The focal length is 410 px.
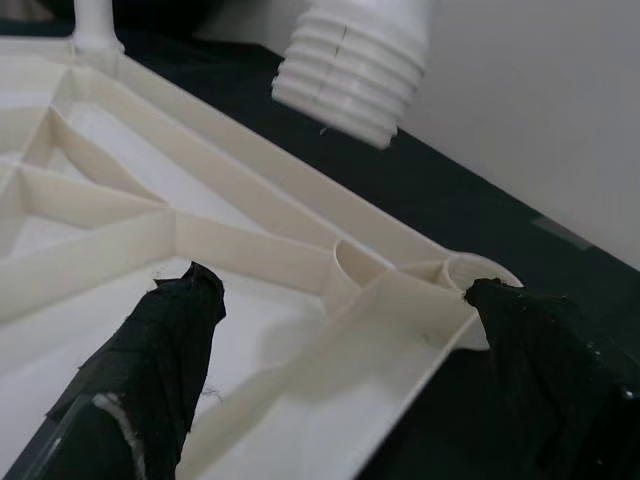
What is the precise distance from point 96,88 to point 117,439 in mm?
366

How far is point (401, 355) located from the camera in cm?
19.6

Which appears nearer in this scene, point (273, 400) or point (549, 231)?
point (273, 400)

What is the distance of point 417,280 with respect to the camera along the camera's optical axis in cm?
20.0

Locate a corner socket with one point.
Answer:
(470, 273)

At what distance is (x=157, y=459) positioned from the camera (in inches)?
2.57

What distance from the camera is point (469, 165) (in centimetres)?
53.0

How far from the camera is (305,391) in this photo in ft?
0.559

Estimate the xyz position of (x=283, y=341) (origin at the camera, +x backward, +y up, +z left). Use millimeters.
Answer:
(-193, -49, 19)

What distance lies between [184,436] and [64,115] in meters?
0.323

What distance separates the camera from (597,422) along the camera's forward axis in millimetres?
61

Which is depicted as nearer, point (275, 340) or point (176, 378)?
point (176, 378)

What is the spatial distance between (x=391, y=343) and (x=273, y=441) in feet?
0.250

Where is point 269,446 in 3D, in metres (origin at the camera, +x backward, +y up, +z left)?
(-0.149, -0.077, 0.020)

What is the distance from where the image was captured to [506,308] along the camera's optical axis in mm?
88

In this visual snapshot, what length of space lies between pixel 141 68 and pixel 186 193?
0.198m

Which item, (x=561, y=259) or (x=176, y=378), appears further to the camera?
(x=561, y=259)

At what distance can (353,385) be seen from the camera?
0.178 meters
